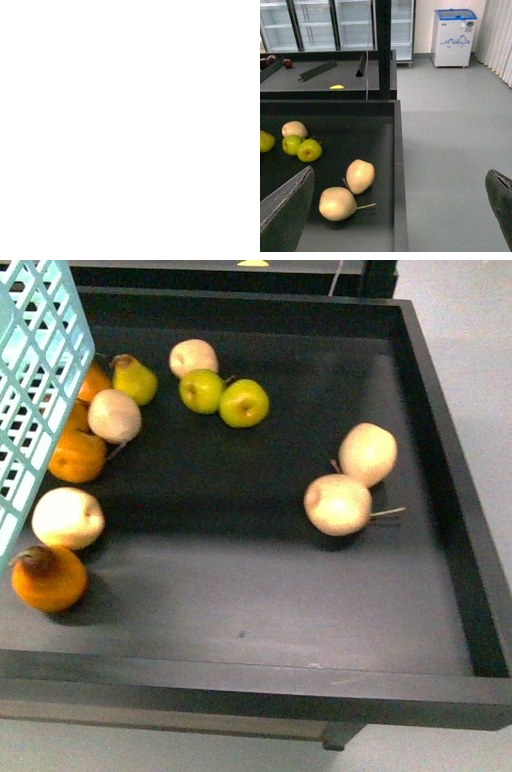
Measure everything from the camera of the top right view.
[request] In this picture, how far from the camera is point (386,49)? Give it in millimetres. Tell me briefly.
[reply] Point (386,49) has a depth from the camera of 806 millimetres.
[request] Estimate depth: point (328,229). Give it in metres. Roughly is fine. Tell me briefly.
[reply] Point (328,229) sits 0.48 metres from the camera.
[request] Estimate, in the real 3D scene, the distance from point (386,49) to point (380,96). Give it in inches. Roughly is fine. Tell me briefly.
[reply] Straight-line distance, point (386,49) to point (380,96): 8 inches.
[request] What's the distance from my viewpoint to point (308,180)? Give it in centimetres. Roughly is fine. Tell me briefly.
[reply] Point (308,180) is at a depth of 9 centimetres.
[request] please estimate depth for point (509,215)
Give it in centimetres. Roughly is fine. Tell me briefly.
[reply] From the viewpoint of this photo, point (509,215) is 8 centimetres away.
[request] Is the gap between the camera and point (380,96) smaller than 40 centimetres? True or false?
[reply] False
